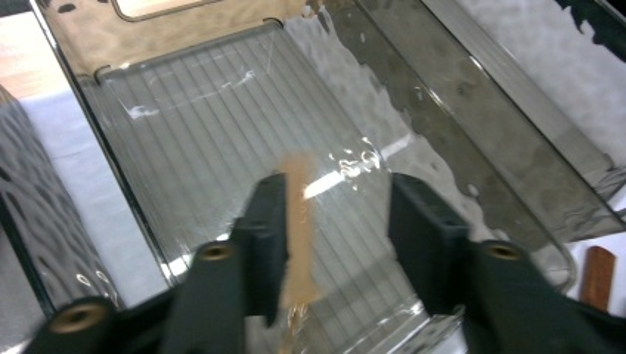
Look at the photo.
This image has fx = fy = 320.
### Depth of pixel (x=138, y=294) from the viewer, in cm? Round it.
It's 17 cm away.

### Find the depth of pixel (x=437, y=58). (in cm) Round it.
Roughly 21 cm from the viewpoint.

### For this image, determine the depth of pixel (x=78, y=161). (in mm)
193 mm.

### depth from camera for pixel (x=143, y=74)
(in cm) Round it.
Close to 22 cm.

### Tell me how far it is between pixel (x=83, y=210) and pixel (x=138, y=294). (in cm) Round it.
Around 6 cm.

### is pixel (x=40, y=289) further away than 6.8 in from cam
No.

